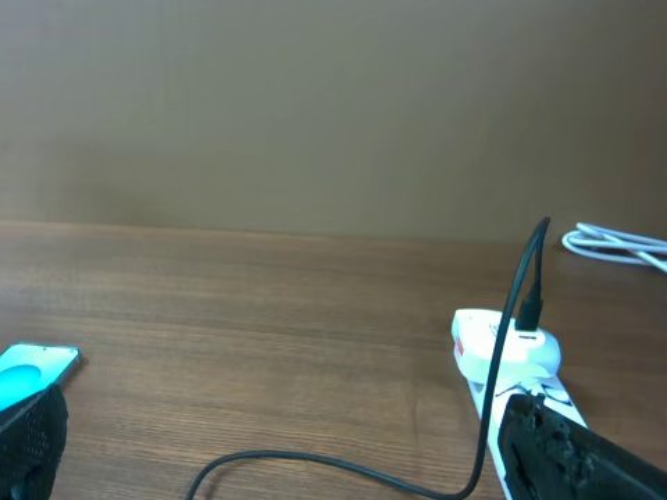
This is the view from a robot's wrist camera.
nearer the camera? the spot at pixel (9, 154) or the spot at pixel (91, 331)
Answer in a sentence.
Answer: The spot at pixel (91, 331) is in front.
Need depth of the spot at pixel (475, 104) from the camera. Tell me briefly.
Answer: Close to 56.6 cm.
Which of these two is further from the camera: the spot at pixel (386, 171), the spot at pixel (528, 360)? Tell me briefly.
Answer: Farther: the spot at pixel (386, 171)
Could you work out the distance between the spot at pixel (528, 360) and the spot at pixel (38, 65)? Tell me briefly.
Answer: Estimated: 64.1 cm.
